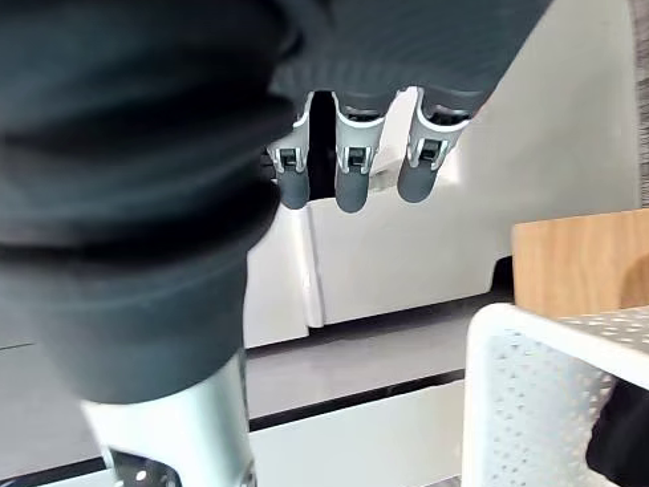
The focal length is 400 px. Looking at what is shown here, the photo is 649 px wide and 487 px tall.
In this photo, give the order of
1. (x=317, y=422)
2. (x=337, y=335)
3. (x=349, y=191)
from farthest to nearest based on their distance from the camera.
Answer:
(x=337, y=335), (x=317, y=422), (x=349, y=191)

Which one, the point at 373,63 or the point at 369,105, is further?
the point at 369,105

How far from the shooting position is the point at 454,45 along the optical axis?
0.068 meters

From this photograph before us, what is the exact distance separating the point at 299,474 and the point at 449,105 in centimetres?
32.4

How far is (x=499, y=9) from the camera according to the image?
63 millimetres

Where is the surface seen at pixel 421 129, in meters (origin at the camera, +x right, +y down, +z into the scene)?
(0.034, -0.040, 0.139)

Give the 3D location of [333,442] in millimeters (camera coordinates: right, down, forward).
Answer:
(9, 172, 343)

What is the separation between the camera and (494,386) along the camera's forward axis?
0.261 meters

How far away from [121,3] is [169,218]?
0.025 m

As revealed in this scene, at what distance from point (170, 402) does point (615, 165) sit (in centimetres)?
81.0

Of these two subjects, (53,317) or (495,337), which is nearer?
(53,317)

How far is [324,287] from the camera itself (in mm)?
505

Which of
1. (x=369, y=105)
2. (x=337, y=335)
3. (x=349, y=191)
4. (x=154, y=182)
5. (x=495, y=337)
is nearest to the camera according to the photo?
(x=154, y=182)

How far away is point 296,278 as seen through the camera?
497 millimetres

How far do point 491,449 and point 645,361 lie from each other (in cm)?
14.2

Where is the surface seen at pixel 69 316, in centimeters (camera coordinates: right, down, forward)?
(-3.3, 0.9, 5.2)

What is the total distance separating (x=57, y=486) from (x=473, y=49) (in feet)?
1.237

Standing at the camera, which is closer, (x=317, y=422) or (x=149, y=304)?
(x=149, y=304)

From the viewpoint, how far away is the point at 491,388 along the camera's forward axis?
0.261 meters

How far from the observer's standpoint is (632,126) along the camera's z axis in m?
0.633

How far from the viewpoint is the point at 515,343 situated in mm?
253

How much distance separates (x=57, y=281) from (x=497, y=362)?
0.864 feet

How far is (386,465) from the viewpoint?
35.8 cm
